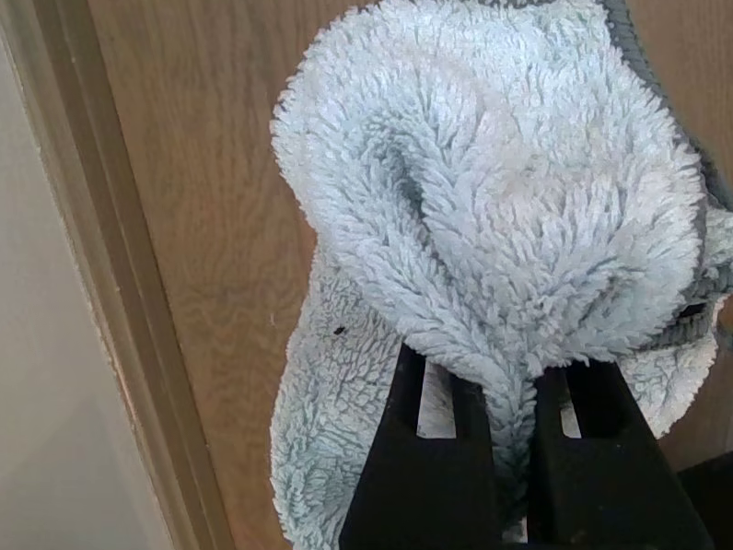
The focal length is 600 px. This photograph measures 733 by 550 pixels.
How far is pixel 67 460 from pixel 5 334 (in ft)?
0.357

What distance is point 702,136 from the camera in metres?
0.414

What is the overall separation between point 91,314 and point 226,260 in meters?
0.102

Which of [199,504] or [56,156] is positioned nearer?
[56,156]

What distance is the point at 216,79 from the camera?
0.435 m

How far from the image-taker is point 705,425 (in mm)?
503

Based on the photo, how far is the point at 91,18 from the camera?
42.0 cm

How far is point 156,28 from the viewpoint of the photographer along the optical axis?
424 mm

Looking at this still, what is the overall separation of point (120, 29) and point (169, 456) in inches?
13.48

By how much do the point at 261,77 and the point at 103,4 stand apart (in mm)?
107

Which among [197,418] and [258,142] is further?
[197,418]

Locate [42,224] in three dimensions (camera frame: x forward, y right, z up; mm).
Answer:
(416, -207, 32)

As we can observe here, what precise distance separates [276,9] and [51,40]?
14.0cm

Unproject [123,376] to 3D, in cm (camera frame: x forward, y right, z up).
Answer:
(49.1, -18.6, -7.9)

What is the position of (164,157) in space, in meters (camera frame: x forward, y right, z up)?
(0.462, -0.145, 0.085)

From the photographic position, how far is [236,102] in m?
0.440

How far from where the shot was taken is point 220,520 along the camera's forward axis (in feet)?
2.045

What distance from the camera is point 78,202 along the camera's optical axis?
43.7cm

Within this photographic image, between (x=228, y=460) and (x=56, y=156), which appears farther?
(x=228, y=460)

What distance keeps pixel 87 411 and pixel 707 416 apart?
1.668 feet

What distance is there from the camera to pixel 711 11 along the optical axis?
0.383 m
